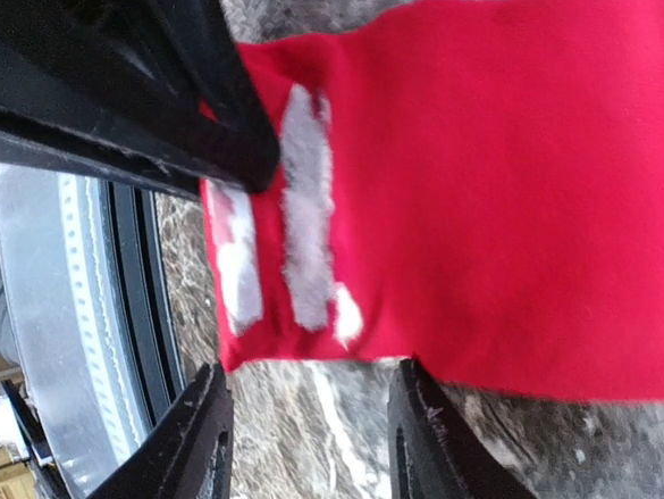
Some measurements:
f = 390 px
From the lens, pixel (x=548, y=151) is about 6.1 cm away.
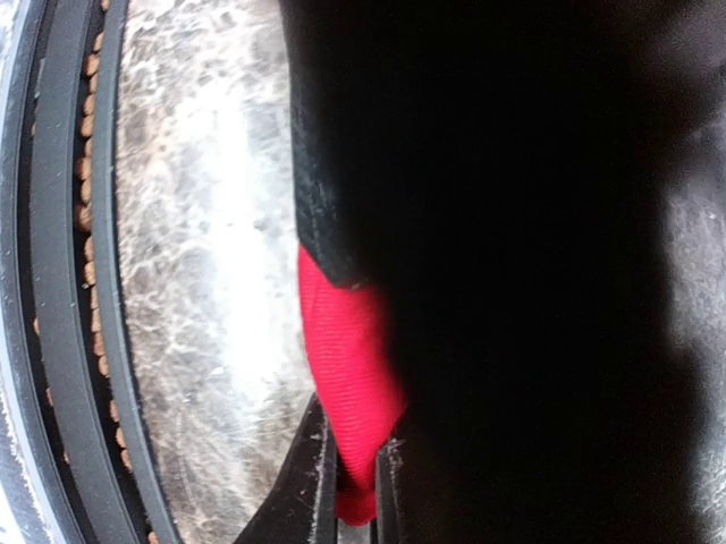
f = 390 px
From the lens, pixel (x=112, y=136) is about 10.1 cm away.
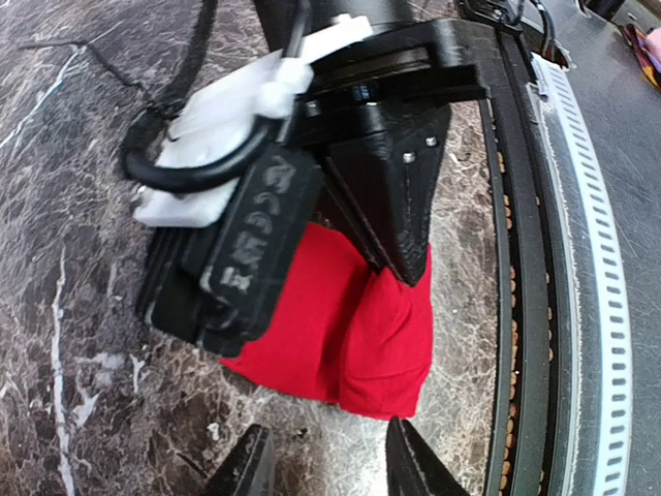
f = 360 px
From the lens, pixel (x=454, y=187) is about 20.7 cm away.
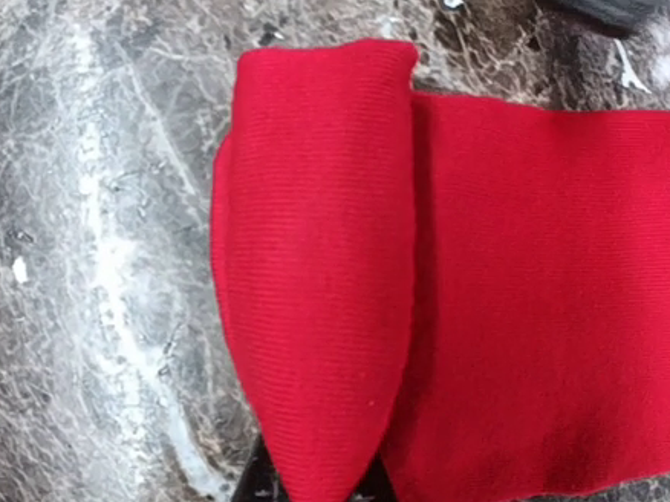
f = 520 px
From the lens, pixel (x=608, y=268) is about 9.7 cm away.
